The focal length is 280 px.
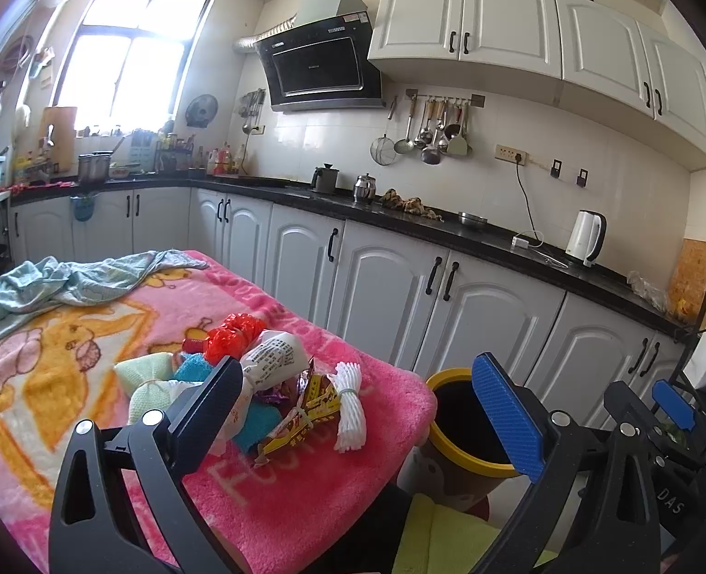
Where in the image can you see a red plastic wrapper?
(233, 331)

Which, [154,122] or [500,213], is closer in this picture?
[500,213]

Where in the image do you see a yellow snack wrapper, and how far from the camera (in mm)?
(308, 416), 281 mm

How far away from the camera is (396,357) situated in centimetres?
101.3

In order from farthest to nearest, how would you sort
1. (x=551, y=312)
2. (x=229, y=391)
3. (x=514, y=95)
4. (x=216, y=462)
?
(x=514, y=95) > (x=551, y=312) > (x=216, y=462) > (x=229, y=391)

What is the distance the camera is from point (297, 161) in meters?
1.75

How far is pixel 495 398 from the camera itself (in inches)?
3.50

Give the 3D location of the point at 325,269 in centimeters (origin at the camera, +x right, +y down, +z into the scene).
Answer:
(-10.7, -6.9, 109.8)

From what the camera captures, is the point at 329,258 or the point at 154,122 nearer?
the point at 329,258

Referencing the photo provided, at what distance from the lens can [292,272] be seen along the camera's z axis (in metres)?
1.20

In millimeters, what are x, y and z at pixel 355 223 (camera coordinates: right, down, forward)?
(10, -224, 983)

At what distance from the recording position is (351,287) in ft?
3.45

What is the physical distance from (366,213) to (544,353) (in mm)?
752

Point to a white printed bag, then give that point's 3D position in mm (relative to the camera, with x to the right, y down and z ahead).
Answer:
[276,354], at (-81, 72, 287)

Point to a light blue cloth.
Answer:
(79, 281)

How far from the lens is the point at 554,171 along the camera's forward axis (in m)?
0.98

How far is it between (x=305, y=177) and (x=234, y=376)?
181.6cm

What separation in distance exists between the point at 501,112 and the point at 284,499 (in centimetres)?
156.8

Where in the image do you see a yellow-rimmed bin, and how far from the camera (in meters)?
(464,432), 0.564 meters

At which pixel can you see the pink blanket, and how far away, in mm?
(281, 496), 202 mm

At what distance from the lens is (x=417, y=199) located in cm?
124.2

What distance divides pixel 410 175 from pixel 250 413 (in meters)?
1.40

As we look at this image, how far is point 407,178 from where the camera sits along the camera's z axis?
4.563 feet
